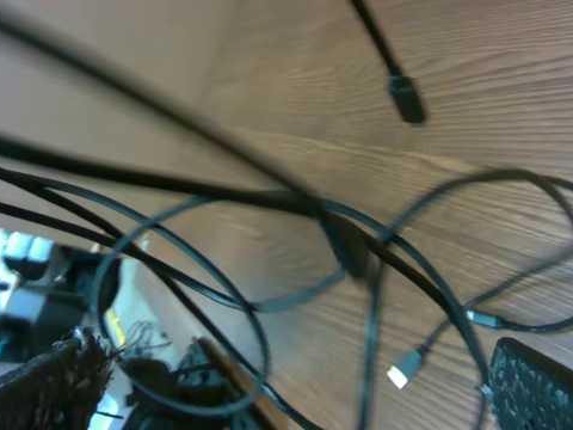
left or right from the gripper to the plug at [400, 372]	Right
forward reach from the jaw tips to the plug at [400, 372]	8.1 in
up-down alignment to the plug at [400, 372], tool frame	Down: 8.8 in
